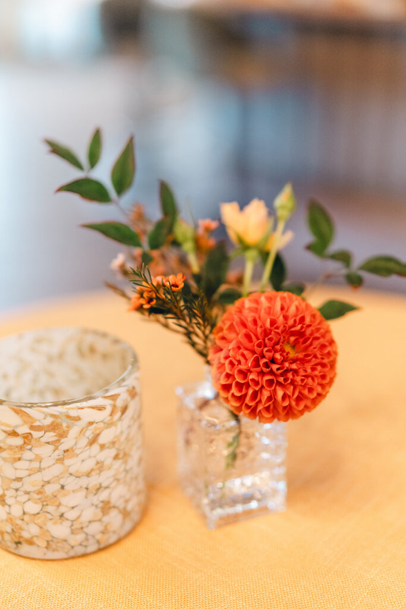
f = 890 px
What is the true 3D distance from the point at [339, 511] to the peach rose seen at [250, 223]? Tell me briefly.
Answer: Around 6.5 in, point to point.
Say the depth of the green leaf seen at [214, 270]. Tell me briefly.
Answer: The green leaf seen at [214, 270] sits about 19.0 in away.
Give me the depth of the point at [78, 479]. Tell me briefly.
Answer: It's about 17.3 in away.
Distance of the clear textured glass vase seen at [227, 458] from camera < 50 in?
Answer: yes
Work out how far the peach rose is from the camera's viewpoint. Tell me briefly.
Answer: Roughly 18.5 in from the viewpoint.
How far back from the lens is the point at [339, 511]? Tell me briefly.
Answer: About 19.3 in.
